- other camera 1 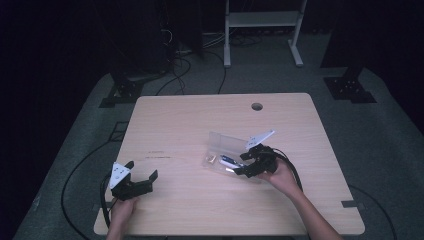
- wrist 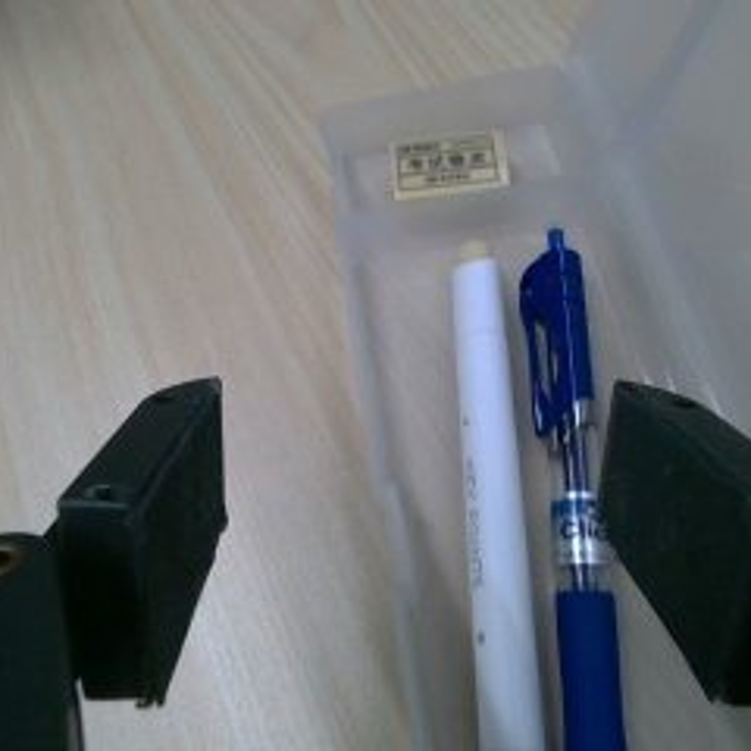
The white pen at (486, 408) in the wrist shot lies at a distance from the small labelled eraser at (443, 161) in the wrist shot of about 77 millimetres.
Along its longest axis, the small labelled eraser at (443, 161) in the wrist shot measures 31 millimetres.
